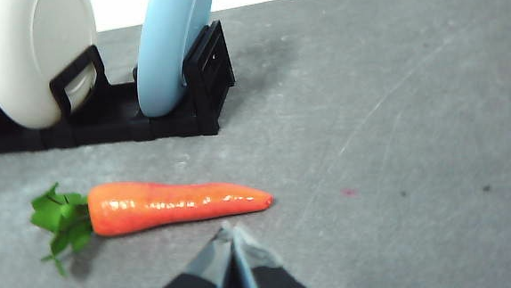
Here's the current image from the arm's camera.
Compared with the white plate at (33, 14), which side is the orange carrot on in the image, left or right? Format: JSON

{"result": "right"}

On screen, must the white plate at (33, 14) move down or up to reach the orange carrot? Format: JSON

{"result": "down"}

